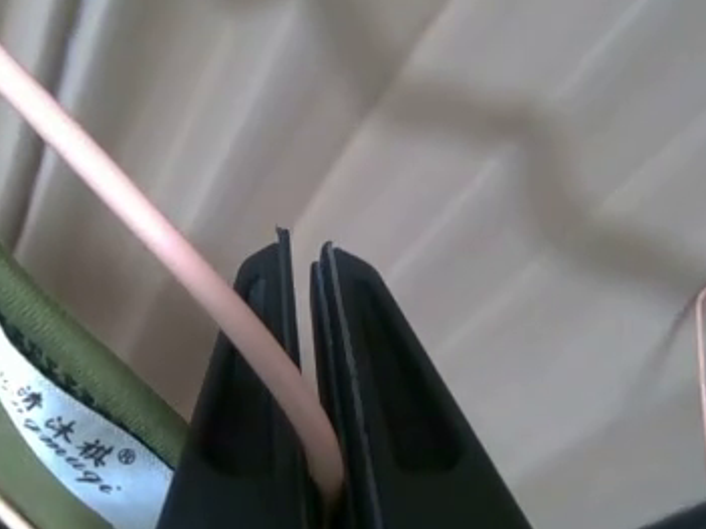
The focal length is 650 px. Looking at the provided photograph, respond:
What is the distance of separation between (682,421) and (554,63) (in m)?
0.373

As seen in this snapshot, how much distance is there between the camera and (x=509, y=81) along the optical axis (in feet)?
1.590

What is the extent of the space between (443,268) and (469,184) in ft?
0.302

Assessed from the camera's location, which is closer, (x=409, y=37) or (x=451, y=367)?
(x=409, y=37)

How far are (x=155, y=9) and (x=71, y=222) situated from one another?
1.072ft

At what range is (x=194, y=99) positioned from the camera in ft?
1.873

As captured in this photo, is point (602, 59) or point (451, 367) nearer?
point (602, 59)

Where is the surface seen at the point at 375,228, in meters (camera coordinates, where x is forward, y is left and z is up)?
(0.597, -0.019, 0.032)

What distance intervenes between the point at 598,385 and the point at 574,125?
26.4cm

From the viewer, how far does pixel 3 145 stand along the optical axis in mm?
707

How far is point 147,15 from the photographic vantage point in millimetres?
533

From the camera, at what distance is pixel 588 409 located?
66.1 cm

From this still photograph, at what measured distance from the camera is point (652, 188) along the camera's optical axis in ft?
1.668

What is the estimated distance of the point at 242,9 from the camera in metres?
0.504

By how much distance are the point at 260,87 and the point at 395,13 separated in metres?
0.128

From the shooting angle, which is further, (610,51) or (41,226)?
(41,226)

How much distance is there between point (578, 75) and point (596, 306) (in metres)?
0.207

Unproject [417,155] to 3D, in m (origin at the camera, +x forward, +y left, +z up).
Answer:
(0.541, -0.050, 0.086)

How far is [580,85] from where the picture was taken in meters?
0.476

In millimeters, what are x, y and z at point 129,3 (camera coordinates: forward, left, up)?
(531, 185, 218)

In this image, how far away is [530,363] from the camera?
64.6 centimetres
